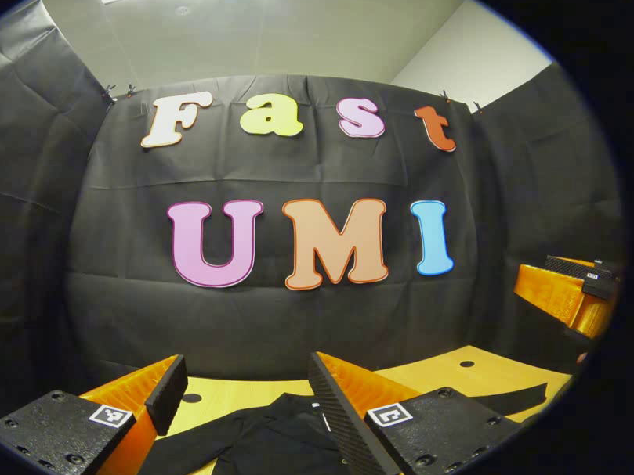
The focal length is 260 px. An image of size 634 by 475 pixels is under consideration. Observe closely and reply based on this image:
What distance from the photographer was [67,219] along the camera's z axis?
551 mm

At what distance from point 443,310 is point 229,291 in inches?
28.84

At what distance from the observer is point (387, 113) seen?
96.1 centimetres

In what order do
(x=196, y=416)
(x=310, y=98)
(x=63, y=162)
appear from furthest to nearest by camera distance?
(x=310, y=98) → (x=63, y=162) → (x=196, y=416)

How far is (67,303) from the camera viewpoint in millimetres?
524

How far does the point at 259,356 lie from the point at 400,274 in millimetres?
534

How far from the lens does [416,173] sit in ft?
2.958

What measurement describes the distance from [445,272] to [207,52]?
2.451 metres

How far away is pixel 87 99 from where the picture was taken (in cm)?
52.2

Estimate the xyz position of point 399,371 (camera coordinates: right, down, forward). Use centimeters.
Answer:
(29.3, 46.7, 65.7)

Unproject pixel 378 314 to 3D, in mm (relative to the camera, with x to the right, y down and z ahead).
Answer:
(209, 277, 756)

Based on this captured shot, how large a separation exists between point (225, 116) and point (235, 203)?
0.436 metres

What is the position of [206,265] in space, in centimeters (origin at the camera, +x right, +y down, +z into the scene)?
(-32.9, 9.9, 68.9)

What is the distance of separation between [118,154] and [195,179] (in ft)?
1.304

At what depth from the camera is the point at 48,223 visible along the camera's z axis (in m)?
0.441

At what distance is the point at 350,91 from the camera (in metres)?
0.967

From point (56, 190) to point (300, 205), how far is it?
0.855m

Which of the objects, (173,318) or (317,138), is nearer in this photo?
(173,318)

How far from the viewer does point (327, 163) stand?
840 millimetres

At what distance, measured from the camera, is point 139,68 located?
53.04 inches

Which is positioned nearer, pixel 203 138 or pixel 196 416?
pixel 196 416

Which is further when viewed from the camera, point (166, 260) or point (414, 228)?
point (414, 228)

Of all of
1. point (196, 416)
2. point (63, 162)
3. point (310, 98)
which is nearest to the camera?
point (196, 416)
